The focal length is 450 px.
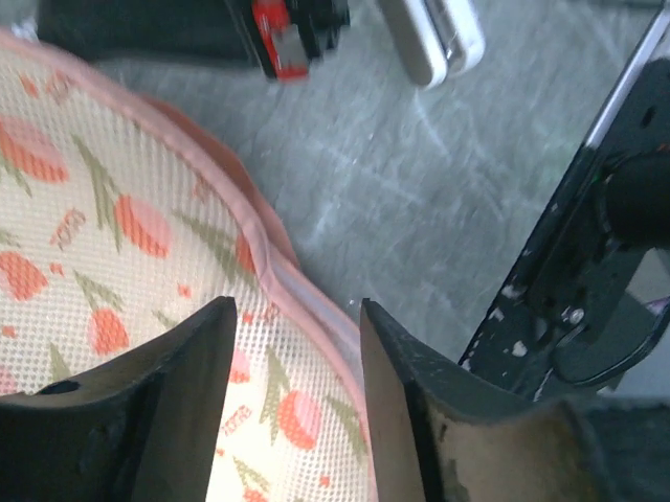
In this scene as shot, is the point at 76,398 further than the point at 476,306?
No

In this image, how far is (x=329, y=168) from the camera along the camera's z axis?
0.887 ft

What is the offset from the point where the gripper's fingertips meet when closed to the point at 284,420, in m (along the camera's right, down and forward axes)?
(-0.011, 0.060, 0.058)

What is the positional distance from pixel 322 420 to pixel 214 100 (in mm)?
178

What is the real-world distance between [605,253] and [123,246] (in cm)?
30.1

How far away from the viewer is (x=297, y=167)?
26.5 cm

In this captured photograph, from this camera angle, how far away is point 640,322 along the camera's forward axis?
0.34 metres

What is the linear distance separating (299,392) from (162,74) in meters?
0.18

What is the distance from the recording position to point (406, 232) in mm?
287

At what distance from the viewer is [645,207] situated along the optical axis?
278 mm

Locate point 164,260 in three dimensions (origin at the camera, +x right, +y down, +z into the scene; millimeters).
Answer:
(-69, 4, 181)

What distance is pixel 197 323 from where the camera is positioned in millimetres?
111

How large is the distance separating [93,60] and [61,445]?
129 mm

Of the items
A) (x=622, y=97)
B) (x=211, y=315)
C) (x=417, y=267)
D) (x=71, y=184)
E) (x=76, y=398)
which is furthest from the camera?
(x=622, y=97)

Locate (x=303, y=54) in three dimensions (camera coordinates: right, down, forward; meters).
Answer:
(-0.007, -0.044, 0.101)

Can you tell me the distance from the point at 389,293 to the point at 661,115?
0.759 feet

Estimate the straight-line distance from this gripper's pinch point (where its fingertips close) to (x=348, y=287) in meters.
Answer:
0.13

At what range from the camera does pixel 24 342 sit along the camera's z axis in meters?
0.19

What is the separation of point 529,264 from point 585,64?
14.2cm

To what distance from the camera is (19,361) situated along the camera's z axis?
0.19 metres

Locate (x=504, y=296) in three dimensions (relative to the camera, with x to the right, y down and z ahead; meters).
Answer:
(0.114, 0.031, 0.309)

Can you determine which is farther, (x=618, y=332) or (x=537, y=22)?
(x=618, y=332)

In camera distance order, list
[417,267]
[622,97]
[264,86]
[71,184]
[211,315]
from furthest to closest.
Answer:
[622,97], [417,267], [264,86], [71,184], [211,315]

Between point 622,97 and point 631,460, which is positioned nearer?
point 631,460

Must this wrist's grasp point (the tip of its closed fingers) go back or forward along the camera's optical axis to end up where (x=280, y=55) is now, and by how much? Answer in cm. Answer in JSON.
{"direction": "back", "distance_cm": 4.7}

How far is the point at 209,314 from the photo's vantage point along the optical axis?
119 millimetres

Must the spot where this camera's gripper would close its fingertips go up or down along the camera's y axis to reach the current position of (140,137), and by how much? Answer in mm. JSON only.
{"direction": "up", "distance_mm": 58}
